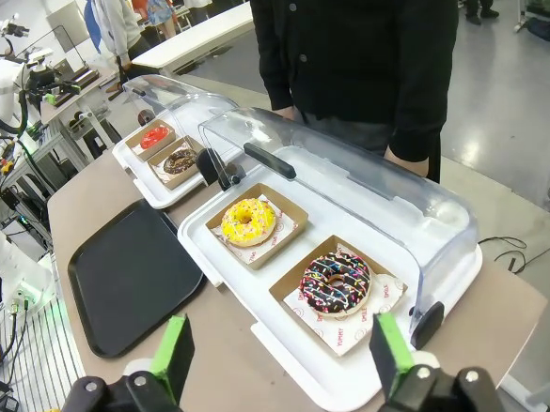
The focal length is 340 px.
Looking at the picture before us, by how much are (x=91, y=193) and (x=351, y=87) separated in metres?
0.785

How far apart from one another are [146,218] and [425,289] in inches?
24.77

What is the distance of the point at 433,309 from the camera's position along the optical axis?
0.327m

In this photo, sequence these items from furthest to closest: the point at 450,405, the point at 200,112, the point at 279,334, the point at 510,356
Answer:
the point at 200,112 → the point at 279,334 → the point at 510,356 → the point at 450,405

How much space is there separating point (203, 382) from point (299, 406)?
0.499 ft

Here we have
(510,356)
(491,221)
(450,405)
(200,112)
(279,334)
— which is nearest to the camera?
(450,405)

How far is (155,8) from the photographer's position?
111.57 inches

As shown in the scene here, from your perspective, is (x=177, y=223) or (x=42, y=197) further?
(x=42, y=197)

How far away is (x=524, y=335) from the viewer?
1.005ft

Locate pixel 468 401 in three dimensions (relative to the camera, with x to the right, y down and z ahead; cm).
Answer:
(5.6, 5.4, 7.5)

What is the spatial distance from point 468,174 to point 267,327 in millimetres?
1302

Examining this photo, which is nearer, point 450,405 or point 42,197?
point 450,405

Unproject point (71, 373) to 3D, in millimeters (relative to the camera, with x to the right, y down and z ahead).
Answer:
(-447, 366, 600)

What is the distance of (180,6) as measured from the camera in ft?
10.211

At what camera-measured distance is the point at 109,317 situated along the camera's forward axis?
57.3 cm

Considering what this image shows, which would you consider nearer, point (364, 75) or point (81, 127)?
point (364, 75)

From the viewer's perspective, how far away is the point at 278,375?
40.6cm

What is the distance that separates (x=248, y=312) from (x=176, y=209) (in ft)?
1.099

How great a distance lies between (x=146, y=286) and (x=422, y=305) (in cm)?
50.0

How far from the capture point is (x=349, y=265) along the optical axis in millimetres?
438

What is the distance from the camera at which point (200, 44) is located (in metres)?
1.594

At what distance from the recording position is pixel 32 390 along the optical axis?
591mm

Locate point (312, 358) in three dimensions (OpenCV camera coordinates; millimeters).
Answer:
(48, 189, 395)
